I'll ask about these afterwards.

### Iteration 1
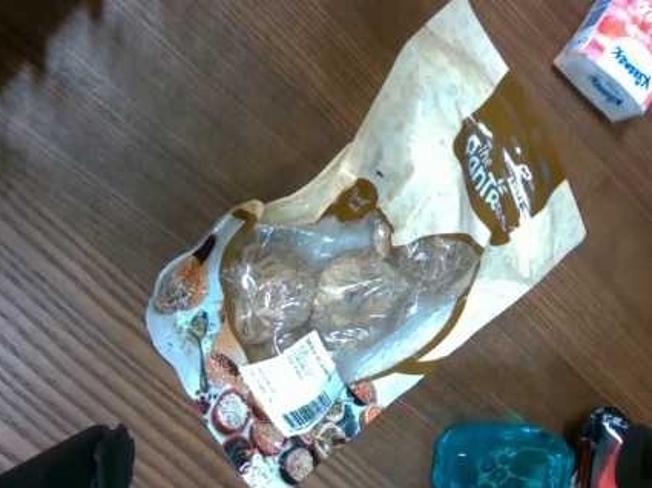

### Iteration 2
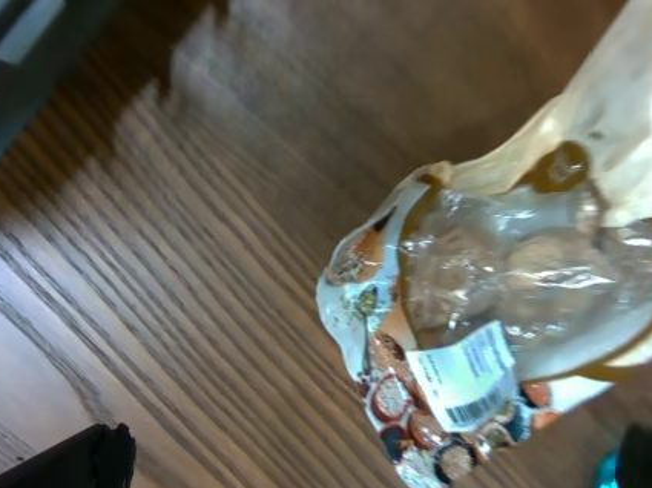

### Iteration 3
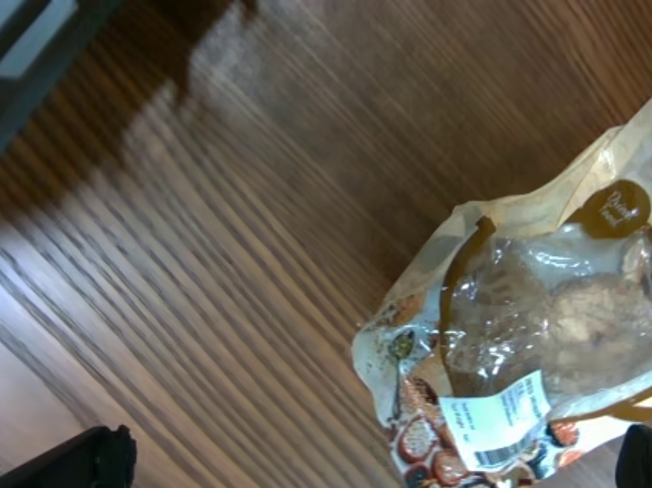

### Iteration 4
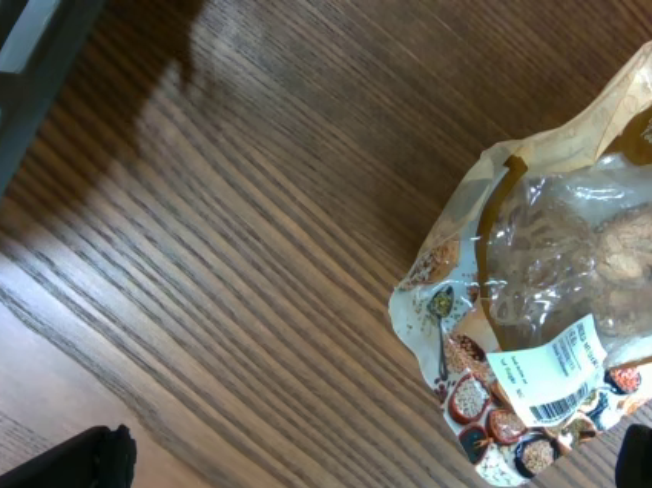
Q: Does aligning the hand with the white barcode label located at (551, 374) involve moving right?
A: yes
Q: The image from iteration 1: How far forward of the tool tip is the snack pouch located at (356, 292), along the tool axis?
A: Around 124 millimeters to go.
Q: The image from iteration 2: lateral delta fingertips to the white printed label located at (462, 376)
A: 36 millimeters to the right or so.
